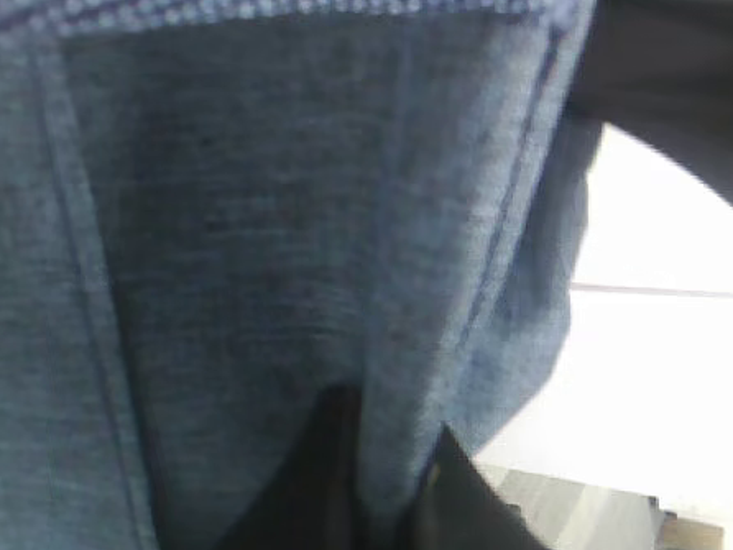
- Find the distance between pixel (433, 513) and the camera. Tell me briefly.
- 8.6 centimeters from the camera.
- does pixel (324, 540) exceed 10 centimeters in distance from the camera
(Y/N)
- N
- depth of pixel (373, 547)
Tell me briefly.
- Maybe 9.4 centimeters.
- Need depth of pixel (395, 388) from the camera. Tell me briefly.
- The depth is 9.7 centimeters.
- Pixel (464, 506) from pixel (433, 513), distance? Tell me briefly.
- Roughly 0.3 centimeters.
- What's the camera's distance to pixel (464, 506)? Tell me briefly.
- It's roughly 8.7 centimeters from the lens.
- how far away is pixel (424, 388) from the camera in this shot
Tell me briefly.
- It's 9.6 centimeters away.
- Looking at this photo, what's the depth of pixel (439, 491)? Tell me briefly.
- I'd estimate 9.0 centimeters.
